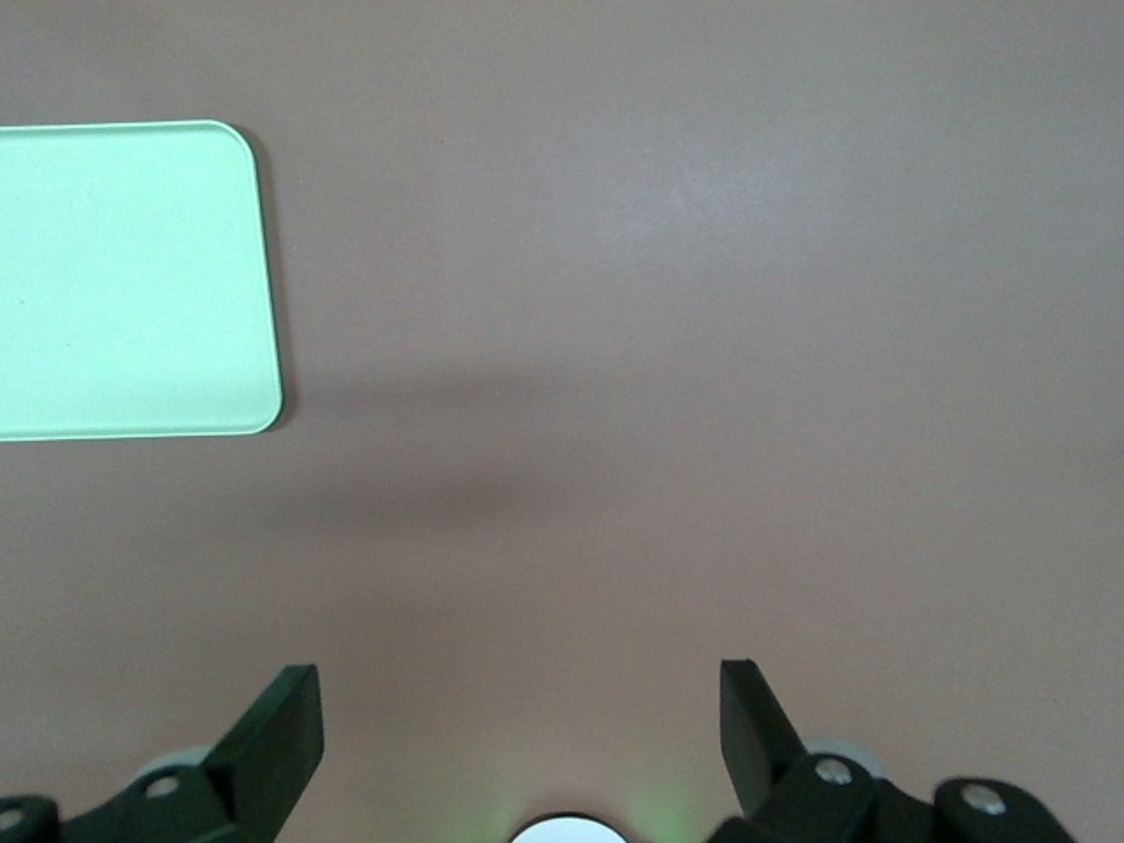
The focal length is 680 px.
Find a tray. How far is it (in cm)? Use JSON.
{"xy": [137, 311], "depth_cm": 59.4}
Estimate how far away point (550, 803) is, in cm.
69.5
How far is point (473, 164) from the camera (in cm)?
56.6
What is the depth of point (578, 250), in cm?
57.9
